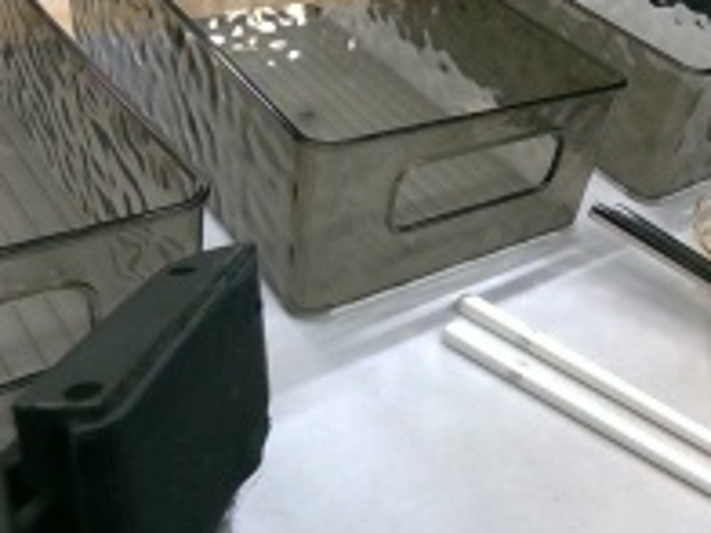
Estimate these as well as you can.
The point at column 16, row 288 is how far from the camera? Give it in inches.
8.0
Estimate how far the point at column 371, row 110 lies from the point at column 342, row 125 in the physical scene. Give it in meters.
0.024
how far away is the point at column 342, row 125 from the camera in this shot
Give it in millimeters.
405
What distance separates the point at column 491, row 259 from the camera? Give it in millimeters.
336
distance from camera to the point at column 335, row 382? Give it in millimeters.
276
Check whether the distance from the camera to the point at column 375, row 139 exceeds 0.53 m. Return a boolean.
False
